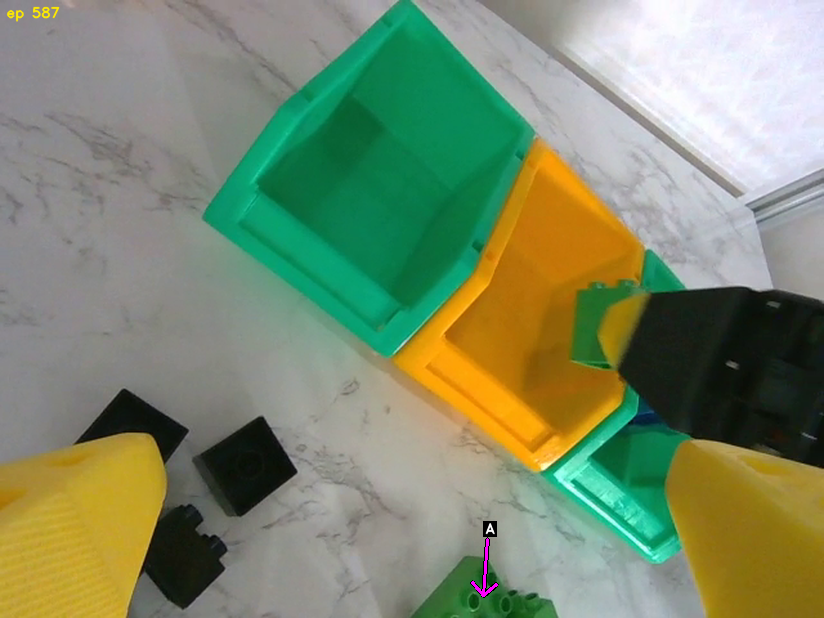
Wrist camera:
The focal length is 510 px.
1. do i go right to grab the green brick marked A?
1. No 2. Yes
2.
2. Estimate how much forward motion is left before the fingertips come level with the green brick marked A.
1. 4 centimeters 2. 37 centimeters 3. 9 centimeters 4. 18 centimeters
3.
